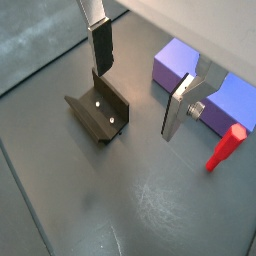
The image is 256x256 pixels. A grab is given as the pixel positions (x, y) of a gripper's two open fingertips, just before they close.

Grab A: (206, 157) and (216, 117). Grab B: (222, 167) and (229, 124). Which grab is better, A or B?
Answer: B

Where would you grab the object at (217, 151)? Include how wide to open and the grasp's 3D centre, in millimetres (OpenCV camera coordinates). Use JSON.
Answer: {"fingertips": [[216, 132], [240, 157]], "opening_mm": 44, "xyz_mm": [169, 21, 255]}

